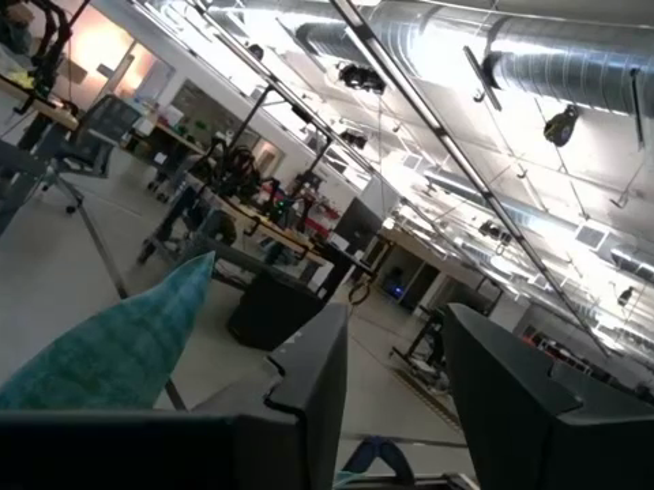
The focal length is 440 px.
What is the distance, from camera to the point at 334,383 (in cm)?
8.1

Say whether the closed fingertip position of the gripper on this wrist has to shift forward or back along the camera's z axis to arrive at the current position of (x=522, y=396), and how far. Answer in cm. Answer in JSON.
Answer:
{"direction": "back", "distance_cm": 4.4}

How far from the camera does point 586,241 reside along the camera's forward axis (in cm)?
493.1

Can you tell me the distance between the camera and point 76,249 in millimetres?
2920

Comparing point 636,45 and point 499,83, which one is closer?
point 636,45

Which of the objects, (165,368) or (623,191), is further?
(623,191)

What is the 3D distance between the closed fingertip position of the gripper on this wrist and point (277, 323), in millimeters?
3320

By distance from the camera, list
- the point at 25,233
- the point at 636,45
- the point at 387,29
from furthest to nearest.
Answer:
the point at 387,29 > the point at 25,233 > the point at 636,45

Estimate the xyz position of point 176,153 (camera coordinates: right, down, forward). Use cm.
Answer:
(-156.1, -96.0, 475.5)

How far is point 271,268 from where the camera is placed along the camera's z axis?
3.388m

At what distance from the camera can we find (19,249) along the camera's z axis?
2542mm

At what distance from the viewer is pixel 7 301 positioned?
205.7 cm

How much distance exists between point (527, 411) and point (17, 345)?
7.168ft

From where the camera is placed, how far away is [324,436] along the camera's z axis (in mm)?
73

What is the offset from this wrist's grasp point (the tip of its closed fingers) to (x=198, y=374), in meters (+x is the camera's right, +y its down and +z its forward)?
(-0.706, 0.681, 2.317)

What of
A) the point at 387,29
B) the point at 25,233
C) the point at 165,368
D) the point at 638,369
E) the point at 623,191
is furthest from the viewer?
the point at 638,369

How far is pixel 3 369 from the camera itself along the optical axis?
166.0 cm

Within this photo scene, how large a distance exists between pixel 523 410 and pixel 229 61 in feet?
17.467

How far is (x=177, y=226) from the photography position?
3675 millimetres

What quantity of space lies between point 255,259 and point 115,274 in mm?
948

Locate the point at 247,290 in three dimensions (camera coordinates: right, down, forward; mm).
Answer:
(-568, 331, 3252)

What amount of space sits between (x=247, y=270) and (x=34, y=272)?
134.3cm

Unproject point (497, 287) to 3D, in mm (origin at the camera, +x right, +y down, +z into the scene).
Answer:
(2178, 547, 5452)

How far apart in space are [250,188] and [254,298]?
94.2cm

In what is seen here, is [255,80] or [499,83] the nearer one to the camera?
[499,83]

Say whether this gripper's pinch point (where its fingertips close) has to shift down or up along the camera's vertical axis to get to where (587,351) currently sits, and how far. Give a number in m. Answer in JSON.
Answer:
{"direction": "down", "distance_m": 1.277}

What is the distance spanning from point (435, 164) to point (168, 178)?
9.899ft
